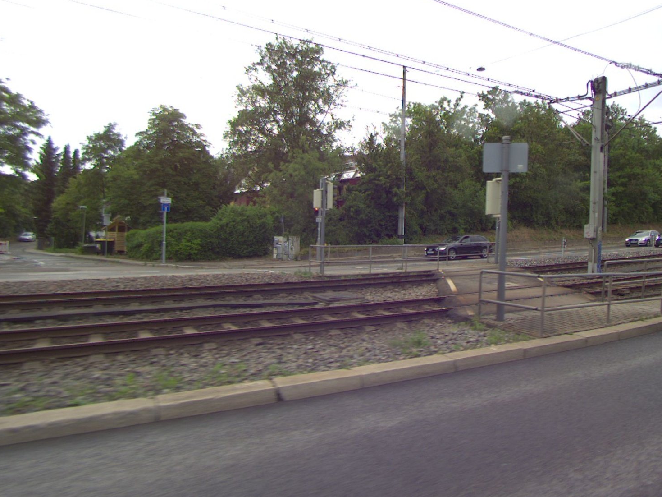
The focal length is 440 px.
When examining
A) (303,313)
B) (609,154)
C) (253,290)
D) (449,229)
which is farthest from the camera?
(609,154)

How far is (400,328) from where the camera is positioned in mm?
7262

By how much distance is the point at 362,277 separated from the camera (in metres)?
14.2

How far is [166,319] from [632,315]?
8368mm

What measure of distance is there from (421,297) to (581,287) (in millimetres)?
4345

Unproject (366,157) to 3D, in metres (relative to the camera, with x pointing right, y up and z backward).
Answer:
(2.66, 6.46, -32.67)

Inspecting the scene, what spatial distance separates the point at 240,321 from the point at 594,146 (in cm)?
1496

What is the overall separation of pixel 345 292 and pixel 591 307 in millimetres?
5148

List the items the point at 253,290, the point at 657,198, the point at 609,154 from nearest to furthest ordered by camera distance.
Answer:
the point at 253,290
the point at 609,154
the point at 657,198

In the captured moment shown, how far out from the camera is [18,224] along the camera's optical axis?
81.4 metres

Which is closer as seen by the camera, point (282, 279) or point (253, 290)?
point (253, 290)

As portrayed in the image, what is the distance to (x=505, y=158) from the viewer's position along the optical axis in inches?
297

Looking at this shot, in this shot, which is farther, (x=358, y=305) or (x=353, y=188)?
(x=353, y=188)

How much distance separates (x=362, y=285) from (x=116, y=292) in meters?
5.90

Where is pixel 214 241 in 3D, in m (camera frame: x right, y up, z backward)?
(-7.49, 0.46, -29.22)

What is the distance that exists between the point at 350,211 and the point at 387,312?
69.9ft

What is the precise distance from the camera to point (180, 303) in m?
8.65

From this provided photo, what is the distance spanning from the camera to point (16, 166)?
99.8ft

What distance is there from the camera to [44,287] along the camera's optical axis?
10901 millimetres

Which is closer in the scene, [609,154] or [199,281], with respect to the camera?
[199,281]

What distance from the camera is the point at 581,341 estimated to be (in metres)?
6.65

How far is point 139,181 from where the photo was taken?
115ft

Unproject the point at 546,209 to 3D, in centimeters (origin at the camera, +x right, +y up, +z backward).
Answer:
(2014, 345, -4017)
